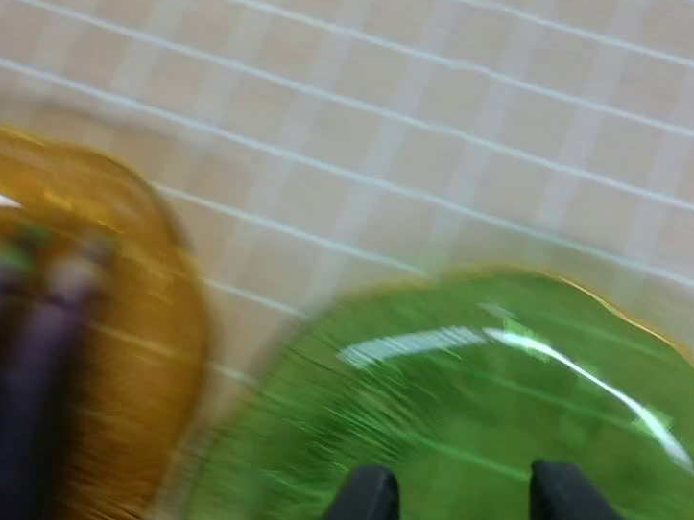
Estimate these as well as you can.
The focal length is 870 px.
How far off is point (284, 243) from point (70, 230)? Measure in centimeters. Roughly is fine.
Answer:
10 centimeters
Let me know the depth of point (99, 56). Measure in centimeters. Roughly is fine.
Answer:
52 centimeters
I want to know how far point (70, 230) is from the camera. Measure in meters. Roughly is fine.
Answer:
0.44 meters
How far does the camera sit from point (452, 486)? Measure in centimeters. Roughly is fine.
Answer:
37 centimeters
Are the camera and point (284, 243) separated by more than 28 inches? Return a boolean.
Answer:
False
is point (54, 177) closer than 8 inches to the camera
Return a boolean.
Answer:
False
